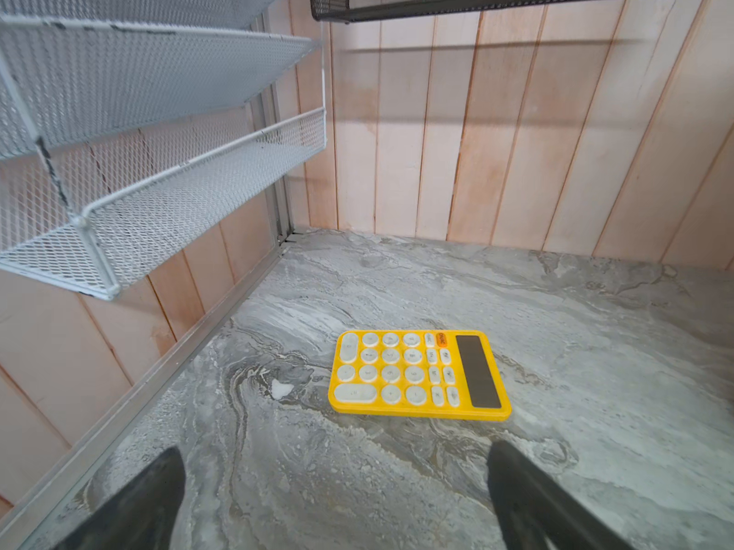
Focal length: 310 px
How far from the camera would you say the spot at pixel (166, 489) is, in centimetres? -> 7.6
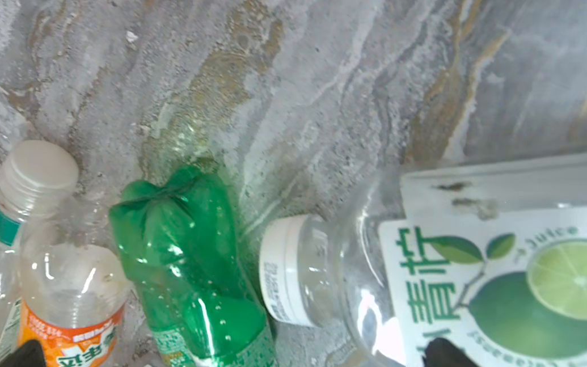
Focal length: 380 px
How far from the camera would you say the spot at pixel (370, 334) is, in centimetres? -> 14.0
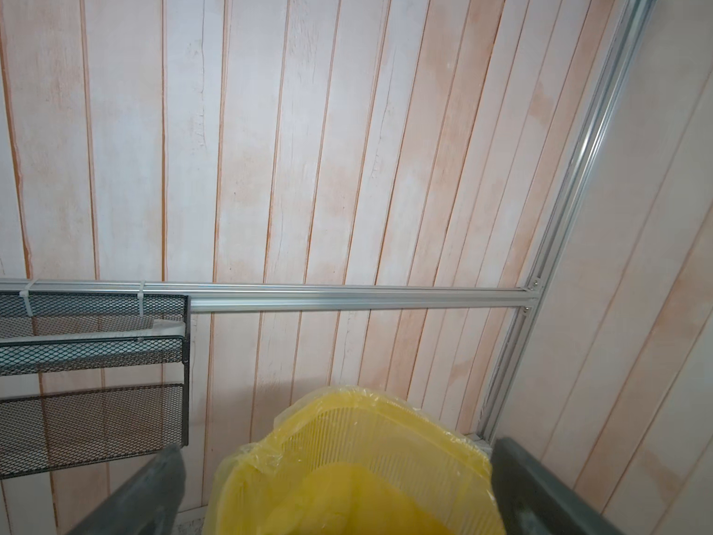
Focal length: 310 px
How far from the camera would you say the spot at pixel (62, 182) is, in centimetres? -> 33.4
